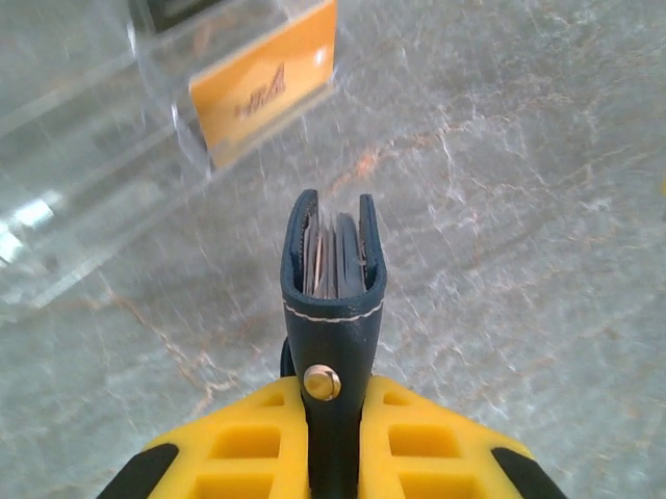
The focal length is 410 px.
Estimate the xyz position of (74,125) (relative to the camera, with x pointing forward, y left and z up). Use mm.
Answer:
(189, 118, 58)

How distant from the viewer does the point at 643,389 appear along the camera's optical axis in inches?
12.67

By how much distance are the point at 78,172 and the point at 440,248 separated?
20.5 centimetres

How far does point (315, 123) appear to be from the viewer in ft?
0.778

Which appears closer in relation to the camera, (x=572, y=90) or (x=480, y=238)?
(x=480, y=238)

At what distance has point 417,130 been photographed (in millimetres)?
263

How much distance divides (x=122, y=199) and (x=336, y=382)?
16.8 cm

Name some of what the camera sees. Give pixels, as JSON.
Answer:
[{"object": "navy card holder", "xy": [333, 296]}, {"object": "clear acrylic stand", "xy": [94, 166]}]

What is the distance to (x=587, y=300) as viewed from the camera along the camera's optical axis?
30.7 centimetres

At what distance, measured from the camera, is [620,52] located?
346 mm

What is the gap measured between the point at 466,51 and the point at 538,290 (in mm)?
176

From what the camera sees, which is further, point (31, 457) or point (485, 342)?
point (485, 342)

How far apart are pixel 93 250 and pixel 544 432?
0.303 m

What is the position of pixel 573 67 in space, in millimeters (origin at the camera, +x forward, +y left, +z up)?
(323, -196, 146)

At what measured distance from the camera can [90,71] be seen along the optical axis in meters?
0.194

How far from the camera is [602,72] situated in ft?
1.100

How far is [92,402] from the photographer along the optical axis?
185mm

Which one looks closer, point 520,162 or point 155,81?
point 155,81
